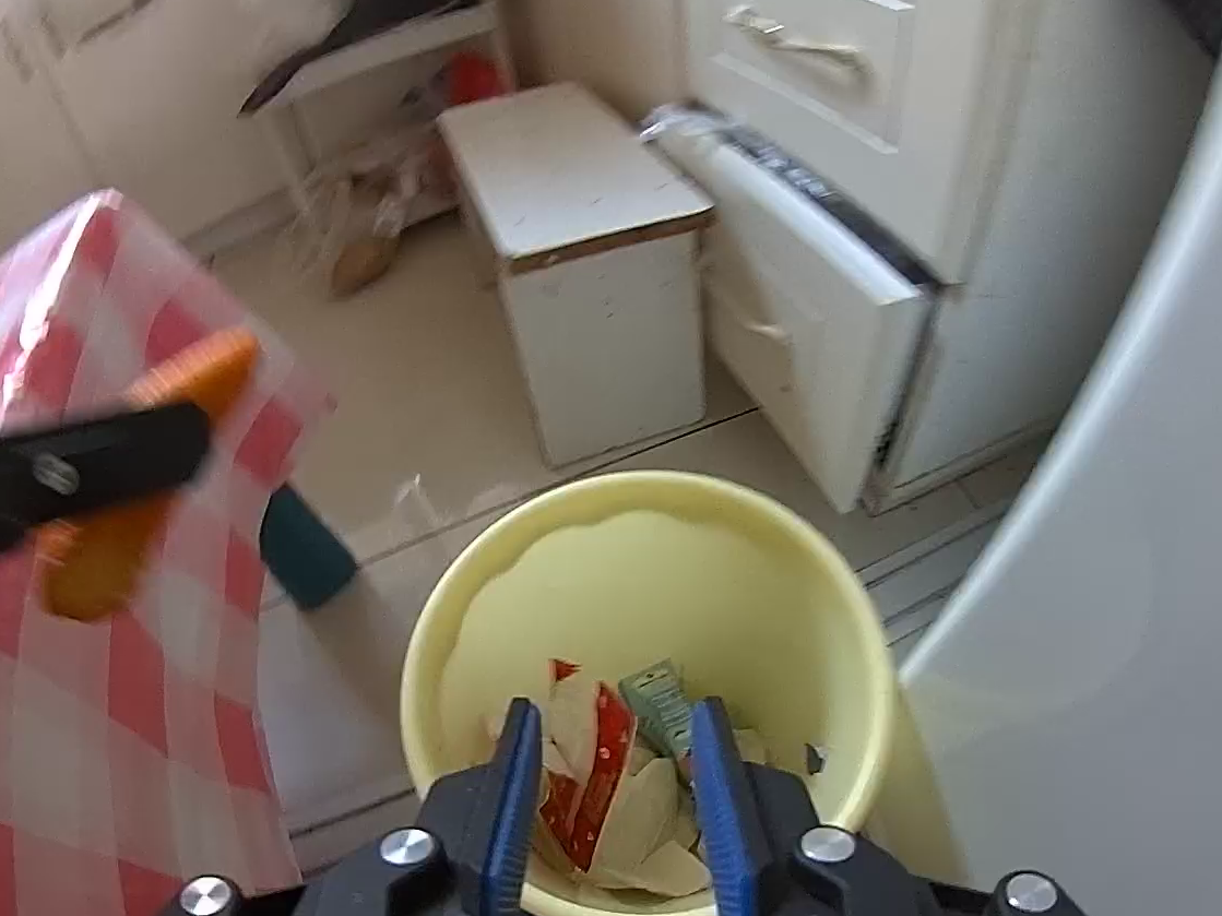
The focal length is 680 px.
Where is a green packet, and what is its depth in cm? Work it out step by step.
Location: (663, 700)
Edges: (642, 670), (685, 756)
Span in the image = sqrt((685 - 642)**2 + (756 - 670)**2) = 96 px
Physical span ~ 6.9 cm
Distance from the camera = focal length * physical span / span in the image = 680 * 6.9 / 96 = 48.9 cm
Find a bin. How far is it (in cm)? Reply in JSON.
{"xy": [641, 525], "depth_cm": 35.2}
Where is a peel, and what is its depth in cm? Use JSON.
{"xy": [221, 372], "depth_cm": 11.9}
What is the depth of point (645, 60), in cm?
52.1
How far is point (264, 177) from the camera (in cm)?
90.4
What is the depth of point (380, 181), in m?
0.84
